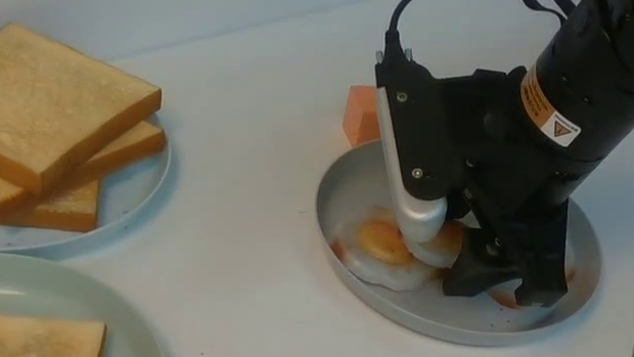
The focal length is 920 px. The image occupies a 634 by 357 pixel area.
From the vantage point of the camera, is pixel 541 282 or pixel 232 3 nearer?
pixel 541 282

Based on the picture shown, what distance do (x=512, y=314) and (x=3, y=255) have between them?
290 mm

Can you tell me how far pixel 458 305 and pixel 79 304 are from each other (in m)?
0.216

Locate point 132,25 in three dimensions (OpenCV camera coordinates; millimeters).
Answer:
(-137, -114, 685)

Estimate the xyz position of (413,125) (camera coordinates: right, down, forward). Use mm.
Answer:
(51, -28, 484)

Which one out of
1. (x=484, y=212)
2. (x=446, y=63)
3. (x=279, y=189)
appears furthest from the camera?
(x=446, y=63)

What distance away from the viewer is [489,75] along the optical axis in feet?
1.600

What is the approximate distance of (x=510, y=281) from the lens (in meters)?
0.554

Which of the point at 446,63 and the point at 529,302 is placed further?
the point at 446,63

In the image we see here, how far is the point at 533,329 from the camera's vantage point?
1.714ft

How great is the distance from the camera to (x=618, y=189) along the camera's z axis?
2.231 feet

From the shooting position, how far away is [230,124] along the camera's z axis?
676 millimetres

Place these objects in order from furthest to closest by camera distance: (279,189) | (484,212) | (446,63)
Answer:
(446,63) → (279,189) → (484,212)

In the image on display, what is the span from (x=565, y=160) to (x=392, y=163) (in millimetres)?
90

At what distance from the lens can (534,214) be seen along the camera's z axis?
0.496m

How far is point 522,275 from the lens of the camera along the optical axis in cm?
50.1

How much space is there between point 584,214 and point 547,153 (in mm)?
159

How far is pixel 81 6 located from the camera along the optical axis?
2.131ft

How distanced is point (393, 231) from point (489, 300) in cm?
7.3

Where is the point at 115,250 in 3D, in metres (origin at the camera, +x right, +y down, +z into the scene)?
(-0.119, 0.042, 0.551)

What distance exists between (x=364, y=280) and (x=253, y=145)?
158 mm

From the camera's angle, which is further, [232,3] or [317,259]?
[232,3]

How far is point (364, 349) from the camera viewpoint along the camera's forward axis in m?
0.520
